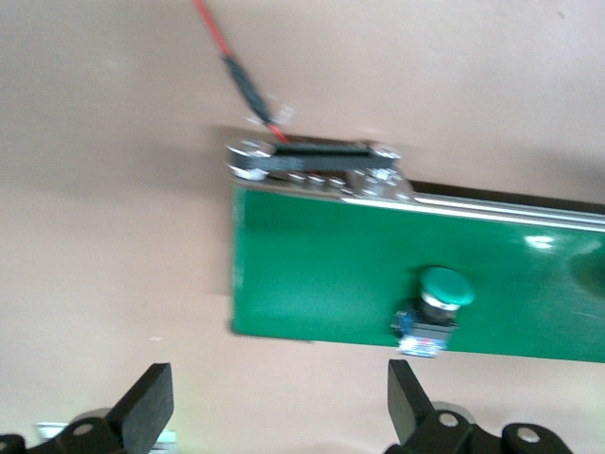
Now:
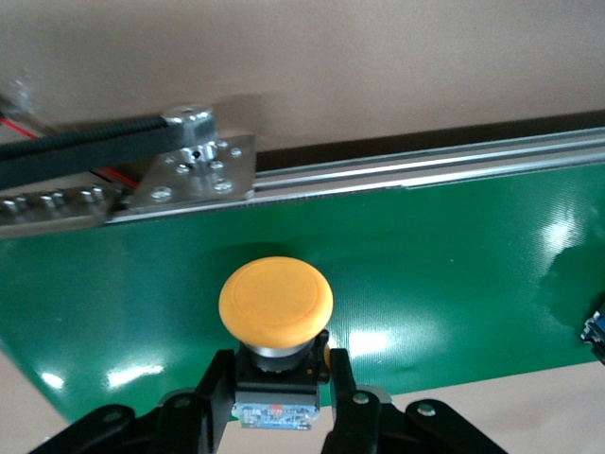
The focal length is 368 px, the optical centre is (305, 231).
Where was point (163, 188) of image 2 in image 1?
[366, 188]
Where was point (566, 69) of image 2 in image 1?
[584, 175]
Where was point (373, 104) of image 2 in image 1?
[471, 167]
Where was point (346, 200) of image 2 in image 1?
[461, 219]
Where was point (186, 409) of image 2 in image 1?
on the gripper
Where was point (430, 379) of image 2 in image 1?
[460, 341]
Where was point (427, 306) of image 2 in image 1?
[477, 290]
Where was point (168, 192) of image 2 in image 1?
[370, 191]
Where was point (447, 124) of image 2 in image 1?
[508, 189]
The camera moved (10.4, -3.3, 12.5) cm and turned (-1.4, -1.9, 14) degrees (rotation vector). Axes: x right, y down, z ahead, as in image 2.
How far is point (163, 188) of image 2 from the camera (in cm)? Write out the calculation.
In image 1: (366, 188)
Lens distortion: small
Without the rotation = (366, 188) rotated by (1.4, 1.9, -14) degrees = (365, 164)
Disparity in x = 365 - 163 = 202 px
Pixels from centre = 365 - 305 = 60 px
Depth = (focal length * move right - pixels from centre * move ahead) / disparity = (368 * 10.4 - 60 * 12.5) / 202 = (3827.2 - 750) / 202 = 3077.2 / 202 = 15.2 cm
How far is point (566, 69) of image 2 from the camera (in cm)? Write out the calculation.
In image 1: (584, 175)
Lens distortion: small
Without the rotation = (584, 175) rotated by (1.4, 1.9, -14) degrees = (582, 95)
Disparity in y = 95 - 69 = 26 px
Pixels from centre = 95 - 231 = -136 px
Depth = (focal length * move down - pixels from centre * move ahead) / disparity = (368 * (-3.3) - (-136) * 12.5) / 26 = (-1214.4 - (-1700)) / 26 = 485.6 / 26 = 18.7 cm
